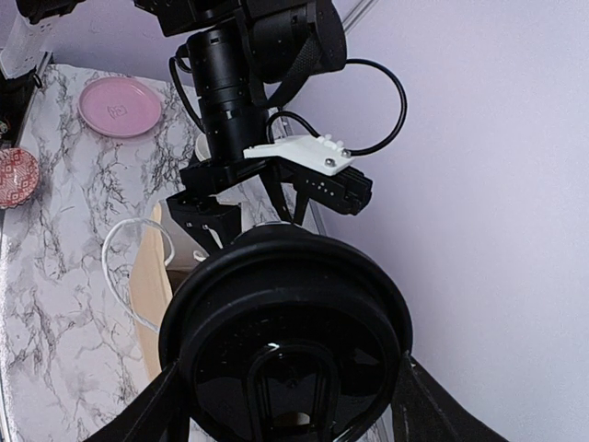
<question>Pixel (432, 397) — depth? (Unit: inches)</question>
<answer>3 in</answer>
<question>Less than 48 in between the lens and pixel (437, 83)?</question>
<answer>yes</answer>
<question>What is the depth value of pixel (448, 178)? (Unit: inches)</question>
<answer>23 in</answer>
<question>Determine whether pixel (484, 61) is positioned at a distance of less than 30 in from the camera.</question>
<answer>yes</answer>
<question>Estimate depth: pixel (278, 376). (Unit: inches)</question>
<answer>3 in</answer>
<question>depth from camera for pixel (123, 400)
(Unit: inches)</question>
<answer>15 in</answer>
